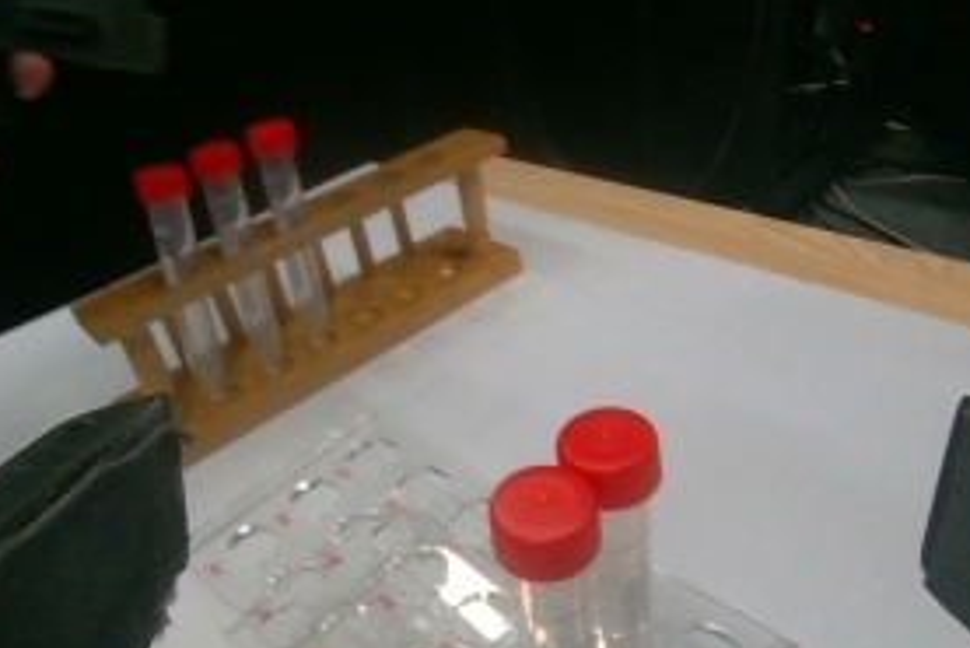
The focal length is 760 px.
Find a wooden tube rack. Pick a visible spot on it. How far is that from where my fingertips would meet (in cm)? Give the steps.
Where the fingertips would meet: at (535, 425), depth ≈ 11.2 cm
Wooden tube rack: at (411, 285), depth ≈ 45.2 cm
Ahead = object depth - fingertip depth = 45.2 - 11.2 = 34.0 cm
Right of the fingertips ≈ -4.6 cm
Down from the fingertips ≈ -6.3 cm
Distance = √(ahead² + right² + down²) = √(34.0² + (-4.6)² + (-6.3)²) = 34.9 cm
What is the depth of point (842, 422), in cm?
32.5
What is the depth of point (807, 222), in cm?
171.3
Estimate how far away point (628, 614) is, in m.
0.178
